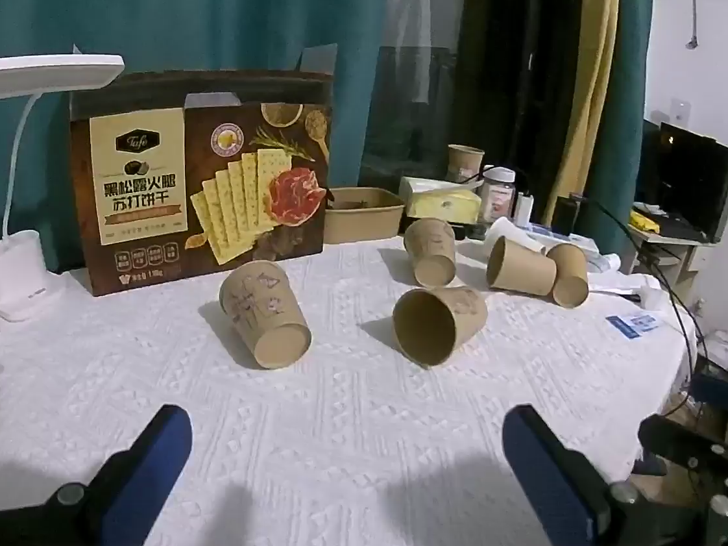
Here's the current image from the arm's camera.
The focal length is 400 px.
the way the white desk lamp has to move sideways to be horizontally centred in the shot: right.
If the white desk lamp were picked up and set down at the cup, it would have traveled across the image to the right.
